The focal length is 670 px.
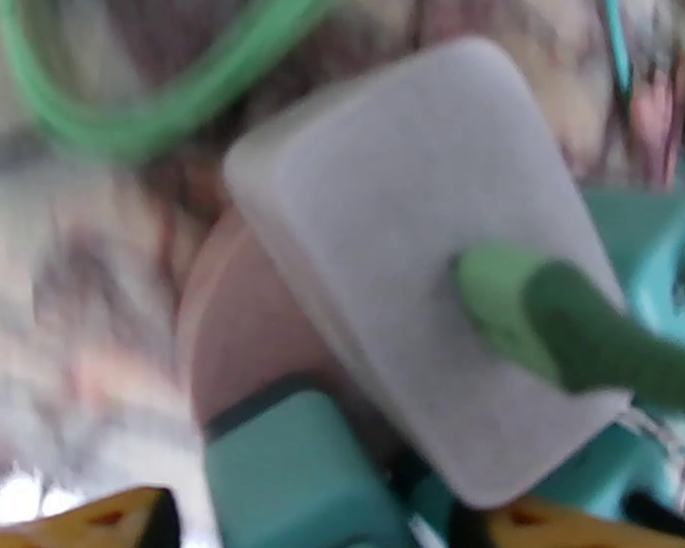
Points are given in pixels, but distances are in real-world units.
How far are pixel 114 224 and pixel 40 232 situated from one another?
1.7 cm

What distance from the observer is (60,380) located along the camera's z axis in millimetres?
142

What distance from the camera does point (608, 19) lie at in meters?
0.170

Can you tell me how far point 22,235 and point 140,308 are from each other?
0.104ft

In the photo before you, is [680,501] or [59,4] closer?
[59,4]

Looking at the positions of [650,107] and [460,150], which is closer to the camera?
[460,150]

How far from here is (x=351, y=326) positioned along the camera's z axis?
0.066 m

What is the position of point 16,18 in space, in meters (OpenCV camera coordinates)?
(-0.071, -0.054, 0.122)

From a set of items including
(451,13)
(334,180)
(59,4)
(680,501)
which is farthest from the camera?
(680,501)

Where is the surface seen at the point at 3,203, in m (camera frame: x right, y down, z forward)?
(-0.075, -0.014, 0.131)

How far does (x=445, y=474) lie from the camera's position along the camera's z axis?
7.3 centimetres

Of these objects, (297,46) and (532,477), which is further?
(297,46)

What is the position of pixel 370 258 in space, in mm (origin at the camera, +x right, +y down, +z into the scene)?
(3, -2, 66)

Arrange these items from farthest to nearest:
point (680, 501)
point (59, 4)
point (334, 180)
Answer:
point (680, 501)
point (59, 4)
point (334, 180)

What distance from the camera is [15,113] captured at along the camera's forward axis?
12.9 cm

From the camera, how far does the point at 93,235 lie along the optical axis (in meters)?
0.139

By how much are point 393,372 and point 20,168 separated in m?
0.104

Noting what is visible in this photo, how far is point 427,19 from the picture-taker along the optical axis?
6.05 inches

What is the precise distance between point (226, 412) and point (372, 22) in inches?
3.93

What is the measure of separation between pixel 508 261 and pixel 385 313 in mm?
13

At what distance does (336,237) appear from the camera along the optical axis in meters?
0.065

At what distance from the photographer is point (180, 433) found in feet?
0.501

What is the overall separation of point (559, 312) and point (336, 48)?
108mm
